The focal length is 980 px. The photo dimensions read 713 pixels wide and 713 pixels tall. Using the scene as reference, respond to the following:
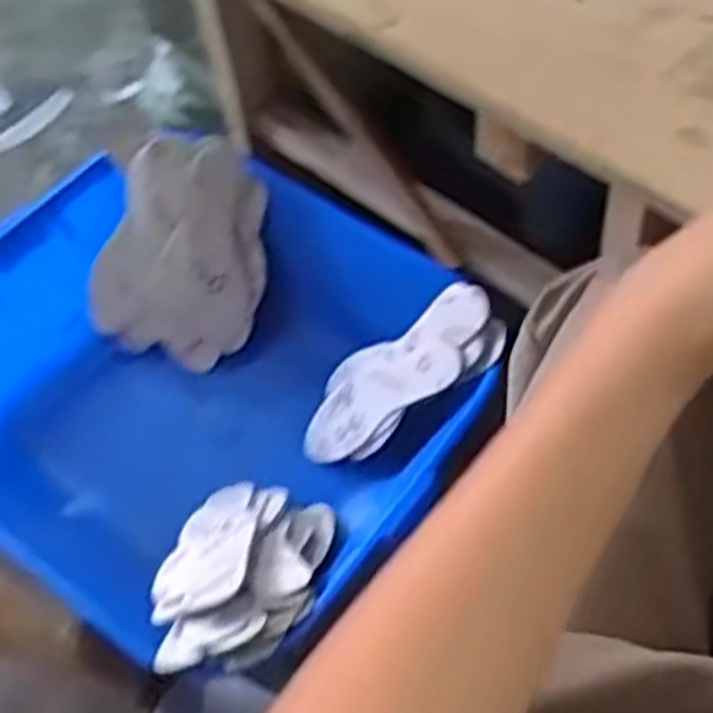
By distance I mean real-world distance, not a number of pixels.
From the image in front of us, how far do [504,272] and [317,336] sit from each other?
271mm

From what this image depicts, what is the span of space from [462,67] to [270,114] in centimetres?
68.4

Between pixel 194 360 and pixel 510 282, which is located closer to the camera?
pixel 510 282

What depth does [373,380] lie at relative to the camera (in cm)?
111.9

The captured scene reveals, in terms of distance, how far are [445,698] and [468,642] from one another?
0.016 metres

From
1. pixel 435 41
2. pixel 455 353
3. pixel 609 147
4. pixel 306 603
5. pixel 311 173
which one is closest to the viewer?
pixel 609 147

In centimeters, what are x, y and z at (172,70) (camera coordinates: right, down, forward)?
(-24.8, -38.9, 133.9)

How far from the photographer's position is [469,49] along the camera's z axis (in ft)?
1.751

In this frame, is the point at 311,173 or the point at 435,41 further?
the point at 311,173

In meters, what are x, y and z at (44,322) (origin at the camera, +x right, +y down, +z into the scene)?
(-0.362, -0.043, 1.205)

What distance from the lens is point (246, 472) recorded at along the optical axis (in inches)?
47.06

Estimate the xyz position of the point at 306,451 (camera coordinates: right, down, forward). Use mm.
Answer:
(-54, 106, 1144)

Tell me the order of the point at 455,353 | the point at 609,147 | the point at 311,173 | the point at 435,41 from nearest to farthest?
the point at 609,147 < the point at 435,41 < the point at 455,353 < the point at 311,173

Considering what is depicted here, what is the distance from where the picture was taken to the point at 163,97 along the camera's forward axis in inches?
53.05

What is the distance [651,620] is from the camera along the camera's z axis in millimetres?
512

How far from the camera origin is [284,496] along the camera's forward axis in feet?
3.676

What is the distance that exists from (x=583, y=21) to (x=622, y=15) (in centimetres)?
2.4

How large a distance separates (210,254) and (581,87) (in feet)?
2.458

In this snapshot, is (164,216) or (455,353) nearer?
(455,353)

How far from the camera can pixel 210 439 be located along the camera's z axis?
1217mm

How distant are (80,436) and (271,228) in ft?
1.053

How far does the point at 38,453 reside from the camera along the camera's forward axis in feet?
3.720

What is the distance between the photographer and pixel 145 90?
140.1cm
